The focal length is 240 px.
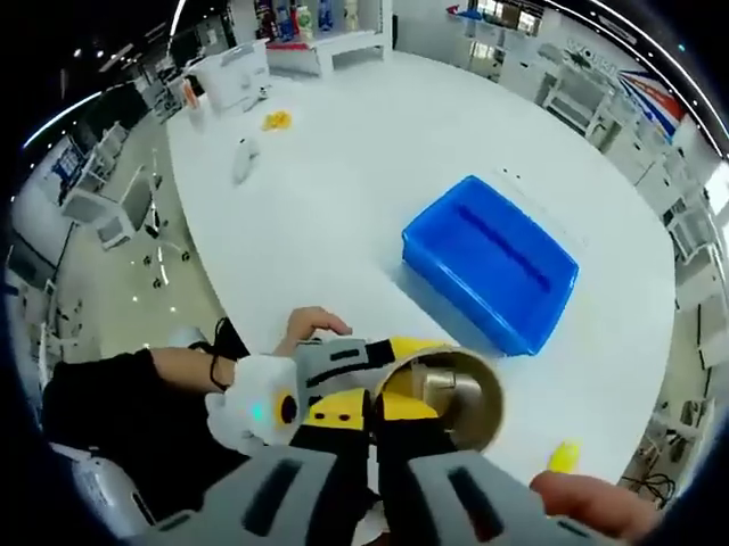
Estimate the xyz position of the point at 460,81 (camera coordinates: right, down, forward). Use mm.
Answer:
(320, -736, 654)

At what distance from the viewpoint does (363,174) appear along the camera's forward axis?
1.416 feet

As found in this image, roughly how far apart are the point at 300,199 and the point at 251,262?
0.145m

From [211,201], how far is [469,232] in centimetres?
53.9

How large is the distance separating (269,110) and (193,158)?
0.290 meters

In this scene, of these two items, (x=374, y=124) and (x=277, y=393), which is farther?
(x=374, y=124)

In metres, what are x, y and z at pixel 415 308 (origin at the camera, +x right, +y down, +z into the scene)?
(0.053, 0.049, 0.328)

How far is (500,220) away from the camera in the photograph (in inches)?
13.21

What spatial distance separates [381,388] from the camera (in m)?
0.105

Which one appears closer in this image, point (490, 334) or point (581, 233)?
point (490, 334)

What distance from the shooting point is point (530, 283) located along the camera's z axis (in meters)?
0.332

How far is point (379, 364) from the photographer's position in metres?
0.197

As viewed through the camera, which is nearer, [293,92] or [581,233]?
[581,233]

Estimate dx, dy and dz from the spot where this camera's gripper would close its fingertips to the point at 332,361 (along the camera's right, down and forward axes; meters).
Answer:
(-0.050, 0.021, 0.070)

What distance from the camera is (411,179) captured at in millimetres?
423

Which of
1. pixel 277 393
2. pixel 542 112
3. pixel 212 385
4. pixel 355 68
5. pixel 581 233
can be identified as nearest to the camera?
pixel 277 393

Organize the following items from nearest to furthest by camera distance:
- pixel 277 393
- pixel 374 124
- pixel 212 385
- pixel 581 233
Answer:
1. pixel 277 393
2. pixel 212 385
3. pixel 581 233
4. pixel 374 124

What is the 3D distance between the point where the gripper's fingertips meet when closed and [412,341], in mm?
77

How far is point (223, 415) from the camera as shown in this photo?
0.127m

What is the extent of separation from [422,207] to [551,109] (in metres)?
2.125

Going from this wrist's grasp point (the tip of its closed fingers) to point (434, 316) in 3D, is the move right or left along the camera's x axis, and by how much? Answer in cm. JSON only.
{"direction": "right", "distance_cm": 6.8}

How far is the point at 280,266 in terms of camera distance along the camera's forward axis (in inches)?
14.16

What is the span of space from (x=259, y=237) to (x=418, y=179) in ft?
1.019

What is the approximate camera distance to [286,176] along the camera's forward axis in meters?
0.441

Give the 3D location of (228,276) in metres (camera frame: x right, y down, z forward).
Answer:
(-0.255, 0.005, 0.356)

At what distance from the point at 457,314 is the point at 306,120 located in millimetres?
601

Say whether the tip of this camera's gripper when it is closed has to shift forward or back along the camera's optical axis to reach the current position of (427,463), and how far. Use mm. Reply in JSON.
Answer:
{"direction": "back", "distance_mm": 75}
